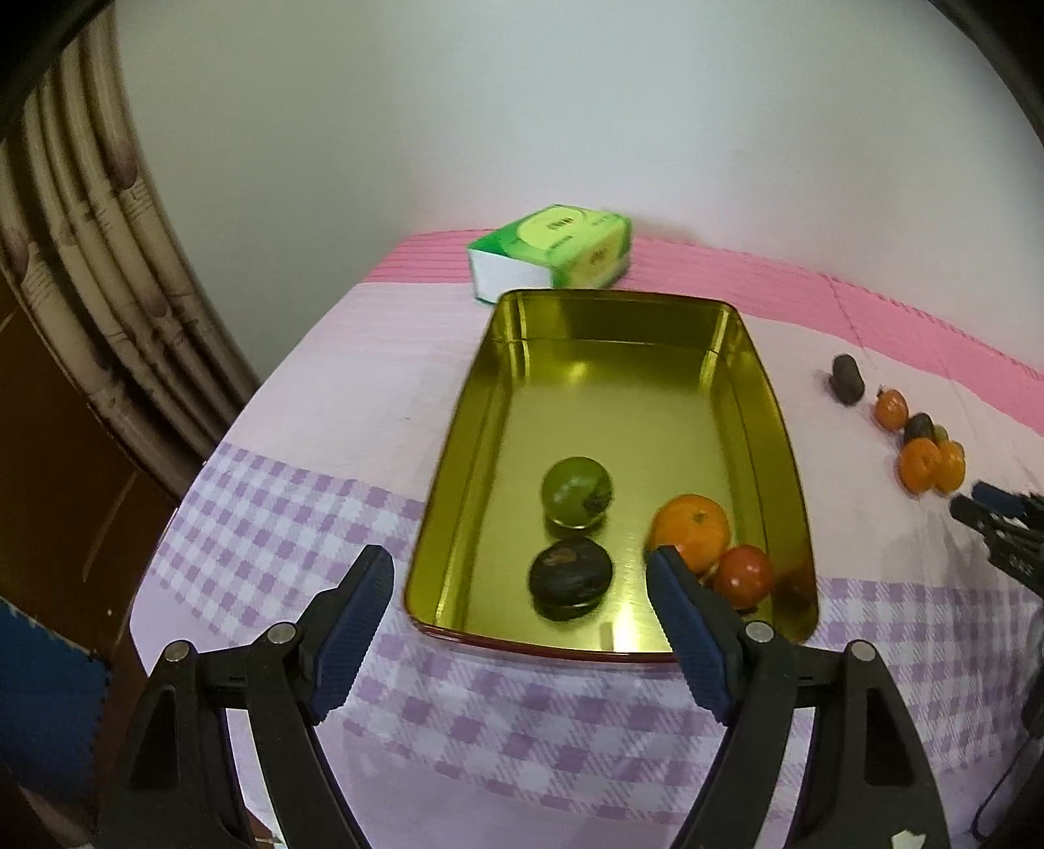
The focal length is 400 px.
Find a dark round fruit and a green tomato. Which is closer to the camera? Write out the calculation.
Dark round fruit: pixel (571, 576), depth ~ 16.7 cm
Green tomato: pixel (578, 484), depth ~ 19.5 cm
Comparison: 16.7 < 19.5
Answer: dark round fruit
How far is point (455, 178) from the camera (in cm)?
44.0
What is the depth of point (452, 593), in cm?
19.6
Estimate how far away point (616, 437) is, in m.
0.250
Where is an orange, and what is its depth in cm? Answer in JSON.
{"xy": [690, 523], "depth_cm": 17.4}
